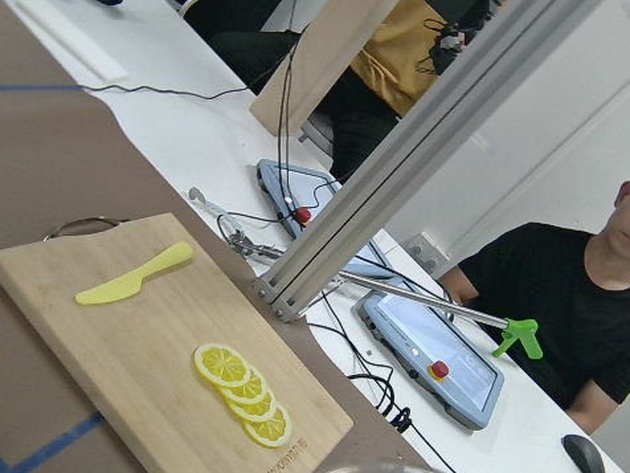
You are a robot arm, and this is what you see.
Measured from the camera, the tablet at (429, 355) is 1082 millimeters away.
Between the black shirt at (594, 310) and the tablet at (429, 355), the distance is 581 millimeters.
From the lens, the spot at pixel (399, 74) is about 1695 millimeters away.
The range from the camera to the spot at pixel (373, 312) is 1072 millimeters.
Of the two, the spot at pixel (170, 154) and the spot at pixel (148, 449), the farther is the spot at pixel (170, 154).
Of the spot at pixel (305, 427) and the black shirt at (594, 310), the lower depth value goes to the spot at pixel (305, 427).
